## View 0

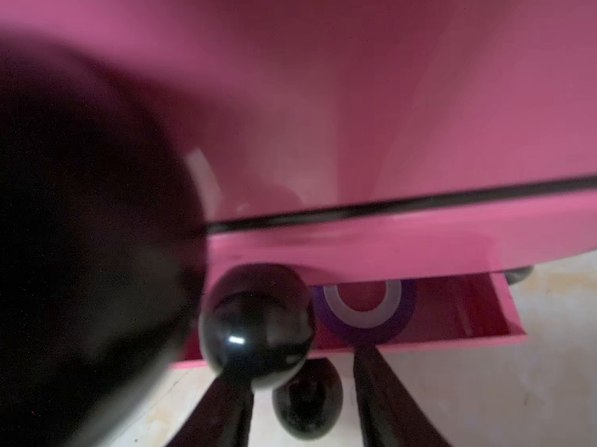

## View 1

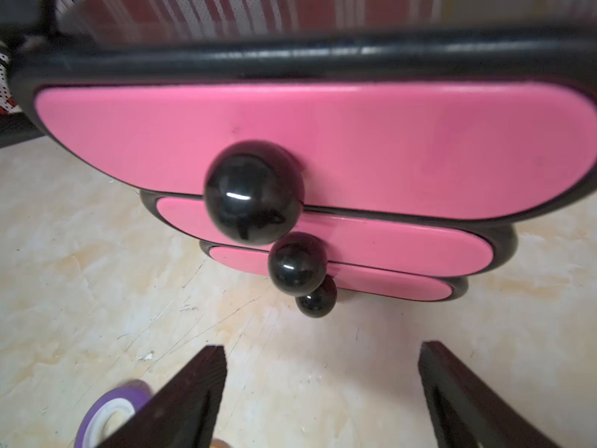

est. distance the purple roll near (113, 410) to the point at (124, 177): 19.4 cm
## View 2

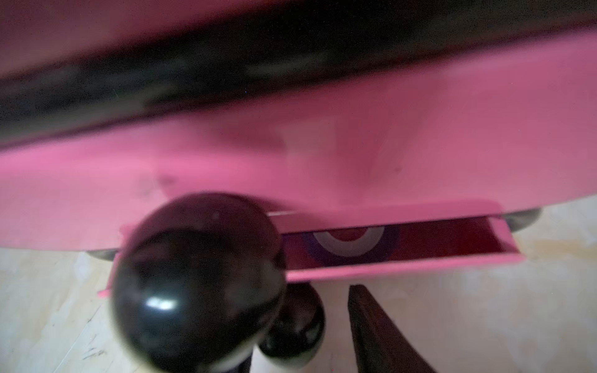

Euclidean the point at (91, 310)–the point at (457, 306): 23.9 cm
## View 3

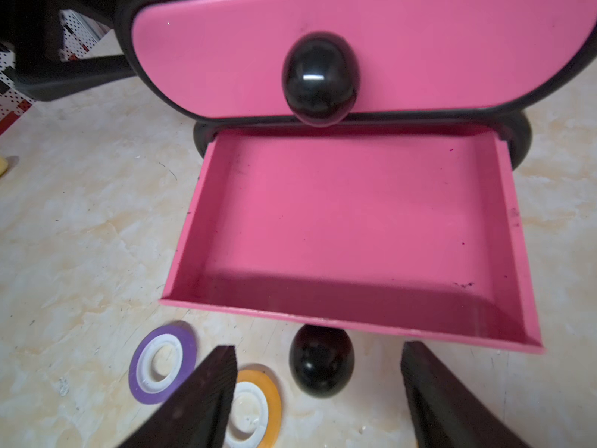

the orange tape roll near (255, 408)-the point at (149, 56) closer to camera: the point at (149, 56)
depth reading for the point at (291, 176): 17.0 cm
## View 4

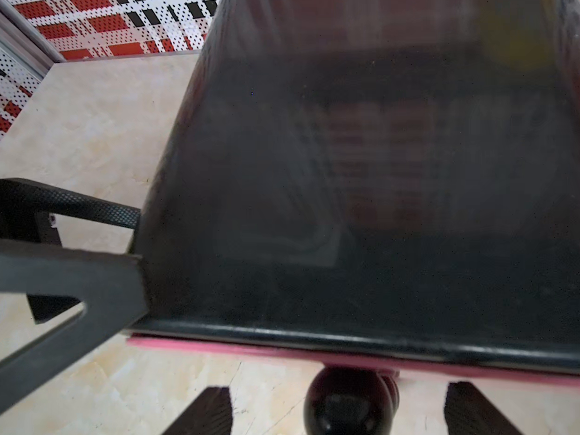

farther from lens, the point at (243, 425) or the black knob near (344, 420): the point at (243, 425)
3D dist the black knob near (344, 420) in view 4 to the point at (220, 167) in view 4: 10.1 cm
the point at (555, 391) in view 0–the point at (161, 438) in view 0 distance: 21.0 cm
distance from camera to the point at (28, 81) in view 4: 64.3 cm
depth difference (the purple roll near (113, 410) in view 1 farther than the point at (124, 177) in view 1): 9.2 cm
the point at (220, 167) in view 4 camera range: 13.7 cm
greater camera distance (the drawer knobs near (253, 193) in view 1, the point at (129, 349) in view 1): the point at (129, 349) in view 1
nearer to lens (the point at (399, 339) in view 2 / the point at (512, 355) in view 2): the point at (399, 339) in view 2
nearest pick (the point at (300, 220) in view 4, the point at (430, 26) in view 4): the point at (300, 220) in view 4
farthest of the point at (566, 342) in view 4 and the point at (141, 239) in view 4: the point at (141, 239) in view 4
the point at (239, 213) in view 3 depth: 17.3 cm
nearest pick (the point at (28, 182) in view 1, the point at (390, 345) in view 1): the point at (390, 345) in view 1
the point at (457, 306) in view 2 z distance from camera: 10.8 cm
